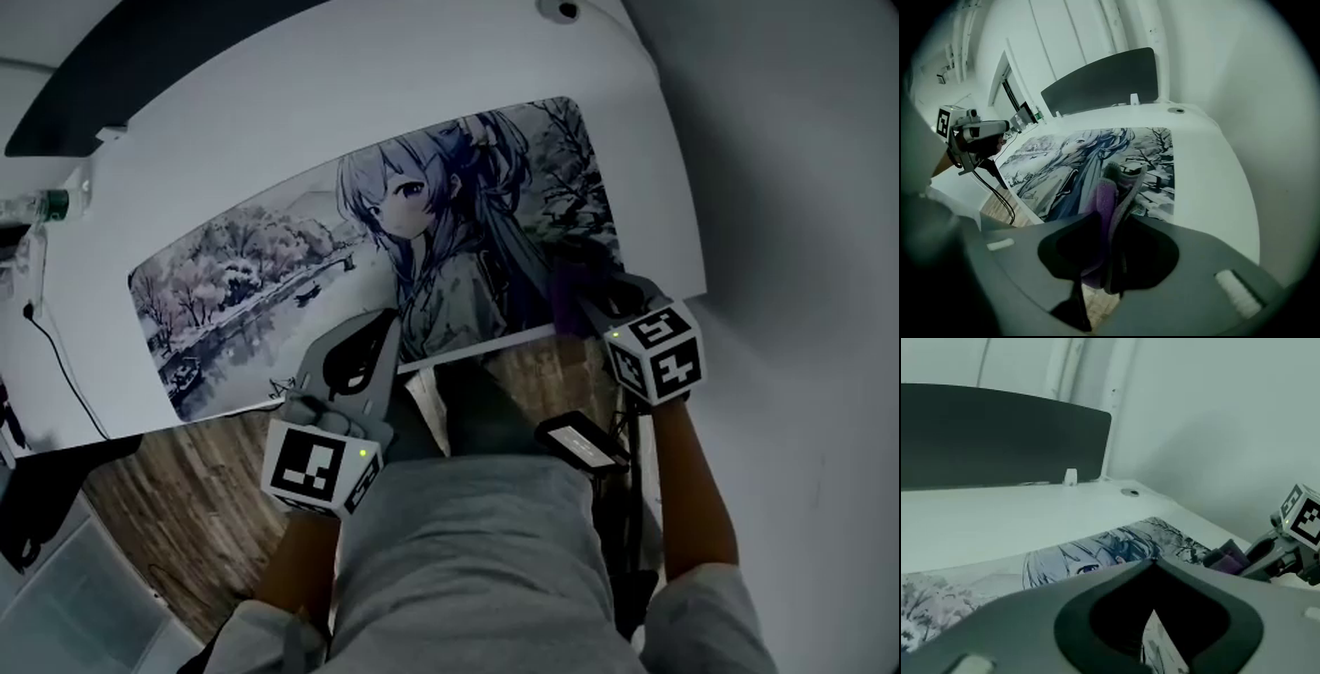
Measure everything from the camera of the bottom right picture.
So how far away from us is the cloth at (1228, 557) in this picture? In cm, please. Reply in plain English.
25.4 cm, roughly.
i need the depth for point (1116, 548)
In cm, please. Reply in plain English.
Approximately 33.7 cm.
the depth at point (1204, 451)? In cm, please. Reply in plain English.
I'd estimate 49.5 cm.
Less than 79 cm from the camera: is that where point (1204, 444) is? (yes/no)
Yes.
